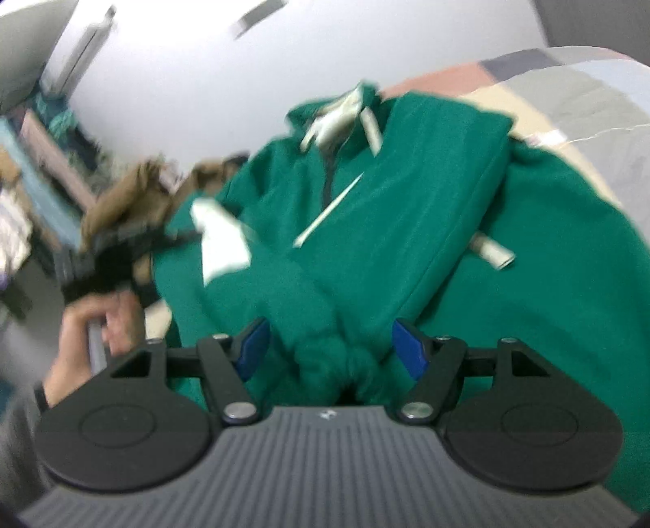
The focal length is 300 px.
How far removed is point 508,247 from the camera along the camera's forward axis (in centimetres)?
20.3

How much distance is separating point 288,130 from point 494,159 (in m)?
1.677

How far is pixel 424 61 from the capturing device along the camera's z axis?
4.332 ft

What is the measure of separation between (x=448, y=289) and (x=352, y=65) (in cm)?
160.1

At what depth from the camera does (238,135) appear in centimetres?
175.5

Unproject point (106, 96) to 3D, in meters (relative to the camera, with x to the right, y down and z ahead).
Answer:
(-1.661, -1.187, 1.547)

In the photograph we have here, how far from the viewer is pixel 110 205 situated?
1.897 feet

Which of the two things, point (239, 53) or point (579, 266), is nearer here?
point (579, 266)

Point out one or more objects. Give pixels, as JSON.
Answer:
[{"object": "green hoodie", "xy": [406, 228]}, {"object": "patchwork cover", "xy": [569, 102]}]

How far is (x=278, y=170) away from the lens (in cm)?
52.5

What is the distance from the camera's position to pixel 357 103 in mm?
507

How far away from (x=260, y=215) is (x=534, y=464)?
42.7 centimetres

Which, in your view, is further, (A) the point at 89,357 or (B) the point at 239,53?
(B) the point at 239,53

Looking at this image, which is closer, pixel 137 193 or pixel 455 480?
pixel 455 480

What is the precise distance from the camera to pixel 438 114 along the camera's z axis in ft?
1.120

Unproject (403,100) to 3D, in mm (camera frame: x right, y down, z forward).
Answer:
(122, -255, 436)

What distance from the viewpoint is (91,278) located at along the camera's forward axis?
9.88 inches

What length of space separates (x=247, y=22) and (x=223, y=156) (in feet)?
3.008
